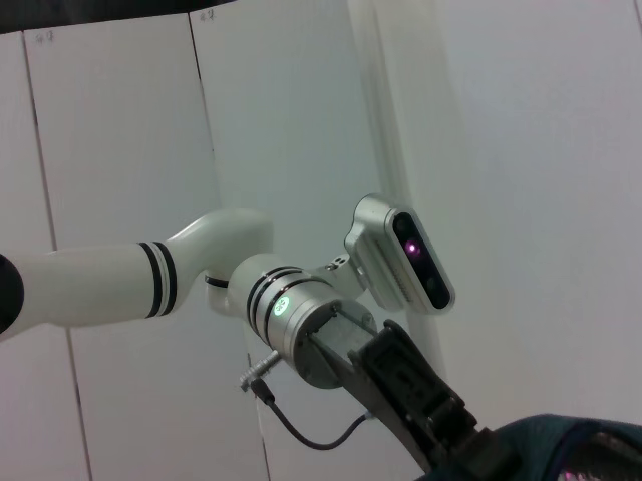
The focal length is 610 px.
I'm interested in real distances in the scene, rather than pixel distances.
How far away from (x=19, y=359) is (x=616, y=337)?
46.73 inches

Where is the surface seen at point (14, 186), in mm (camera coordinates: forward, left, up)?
(1331, 679, 122)

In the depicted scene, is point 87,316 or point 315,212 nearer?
point 87,316

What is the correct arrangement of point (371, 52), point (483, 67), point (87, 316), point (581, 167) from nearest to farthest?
point (87, 316) → point (581, 167) → point (483, 67) → point (371, 52)

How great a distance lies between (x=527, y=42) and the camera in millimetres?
706

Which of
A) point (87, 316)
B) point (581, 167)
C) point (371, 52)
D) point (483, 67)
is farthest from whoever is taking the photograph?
point (371, 52)

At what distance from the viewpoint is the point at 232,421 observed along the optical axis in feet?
4.338

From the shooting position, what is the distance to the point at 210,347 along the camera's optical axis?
1.332 meters

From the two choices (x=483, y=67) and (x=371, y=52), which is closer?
(x=483, y=67)

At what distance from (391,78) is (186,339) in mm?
702

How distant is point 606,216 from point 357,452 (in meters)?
0.838

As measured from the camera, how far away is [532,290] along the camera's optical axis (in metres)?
0.787

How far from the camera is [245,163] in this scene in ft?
4.356

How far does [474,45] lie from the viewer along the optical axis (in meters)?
0.820

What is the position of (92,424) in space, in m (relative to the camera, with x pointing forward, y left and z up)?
(1.314, 0.504, -0.390)

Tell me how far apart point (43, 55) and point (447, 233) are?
973mm

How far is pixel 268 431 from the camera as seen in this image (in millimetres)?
1313

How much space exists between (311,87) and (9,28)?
11.589ft

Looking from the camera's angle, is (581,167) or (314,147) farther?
(314,147)

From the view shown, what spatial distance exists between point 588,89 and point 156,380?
105.6cm

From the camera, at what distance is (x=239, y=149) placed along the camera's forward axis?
1.330 metres

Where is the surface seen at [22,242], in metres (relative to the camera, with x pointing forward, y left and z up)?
(1.325, 0.659, 0.002)

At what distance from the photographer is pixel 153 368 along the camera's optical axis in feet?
4.368
